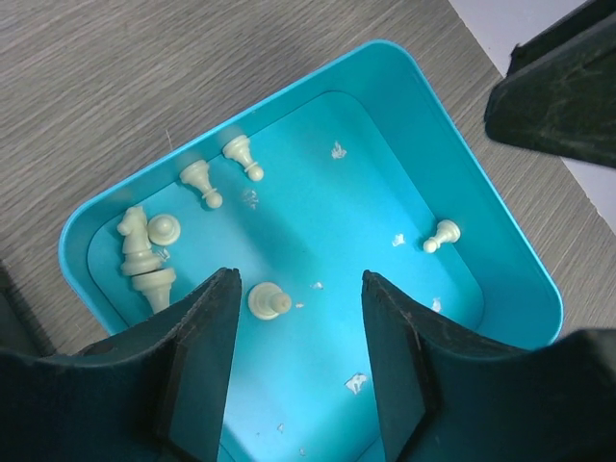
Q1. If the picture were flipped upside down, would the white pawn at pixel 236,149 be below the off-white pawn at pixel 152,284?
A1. Yes

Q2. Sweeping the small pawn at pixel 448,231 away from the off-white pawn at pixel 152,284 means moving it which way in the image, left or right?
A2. Right

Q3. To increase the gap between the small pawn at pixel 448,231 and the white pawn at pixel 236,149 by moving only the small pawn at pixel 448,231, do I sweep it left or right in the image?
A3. Right

